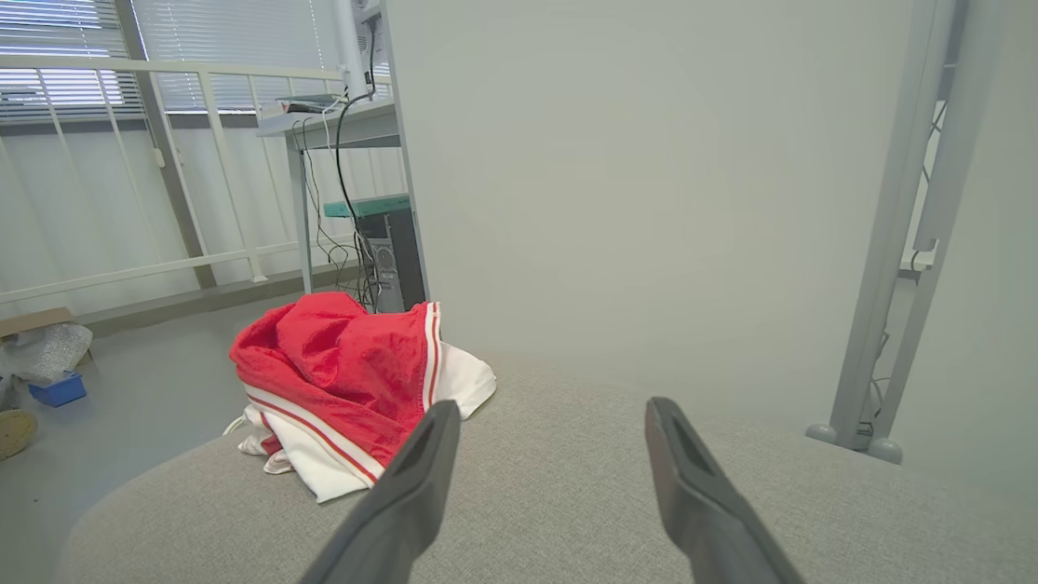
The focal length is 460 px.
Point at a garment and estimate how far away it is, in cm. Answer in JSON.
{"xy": [343, 382], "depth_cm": 37.0}
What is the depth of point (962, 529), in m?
0.296
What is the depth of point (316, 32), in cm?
264.9
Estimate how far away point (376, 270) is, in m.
1.968
